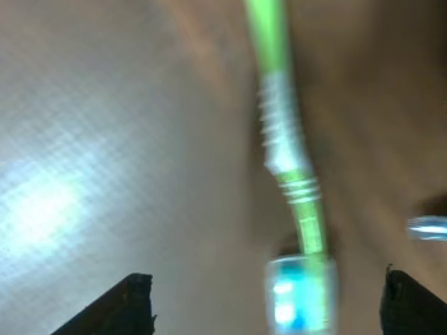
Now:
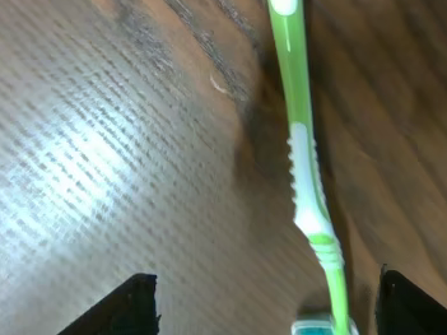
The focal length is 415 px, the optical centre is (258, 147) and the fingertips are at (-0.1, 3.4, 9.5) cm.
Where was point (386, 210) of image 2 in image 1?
[351, 156]
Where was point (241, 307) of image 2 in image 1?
[227, 245]
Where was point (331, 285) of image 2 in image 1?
[306, 218]
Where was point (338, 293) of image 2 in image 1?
[313, 225]
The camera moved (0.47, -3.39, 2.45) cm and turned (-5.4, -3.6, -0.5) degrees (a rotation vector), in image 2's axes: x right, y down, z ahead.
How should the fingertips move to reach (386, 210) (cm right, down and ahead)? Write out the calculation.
Match in image 1: (351, 156)
Lens distortion: small
Without the rotation = (351, 156) rotated by (5.4, 3.6, 0.5) degrees = (379, 118)
Disparity in y = 118 − 210 = -92 px
Pixels from centre = 118 − 147 = -29 px
Depth = (focal length × move down − pixels from centre × move ahead) / disparity = (415 × (-3.39) − (-29) × 2.45) / (-92) = (-1406.85 − (-71.05)) / (-92) = -1335.8 / (-92) = 14.5 cm
Right of the camera = (x − centre x) × depth / focal length = (386 − 258) × 14.5 / 415 = 4.5 cm
Down from the camera = (y − centre y) × depth / focal length = (210 − 147) × 14.5 / 415 = 2.2 cm
Offset = (right, down, depth) − fingertips = (4.5, 2.2, 14.5) − (-0.1, 3.4, 9.5) = (4.6, -1.2, 5.0) cm
Would closing now pinch that exact spot? no
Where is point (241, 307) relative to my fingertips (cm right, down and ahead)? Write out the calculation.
Match in image 1: (227, 245)
Lens distortion: small
Without the rotation = (227, 245) rotated by (5.4, 3.6, 0.5) degrees = (253, 204)
Disparity in y = 204 − 307 = -103 px
Pixels from centre = 204 − 147 = 57 px
Depth = (focal length × move down − pixels from centre × move ahead) / disparity = (415 × (-3.39) − 57 × 2.45) / (-103) = (-1406.85 − 139.65) / (-103) = -1546.5 / (-103) = 15.0 cm
Right of the camera = (x − centre x) × depth / focal length = (241 − 258) × 15.0 / 415 = -0.6 cm
Down from the camera = (y − centre y) × depth / focal length = (307 − 147) × 15.0 / 415 = 5.8 cm
Offset = (right, down, depth) − fingertips = (-0.6, 5.8, 15.0) − (-0.1, 3.4, 9.5) = (-0.5, 2.4, 5.5) cm
Would closing now pinch that exact spot? no
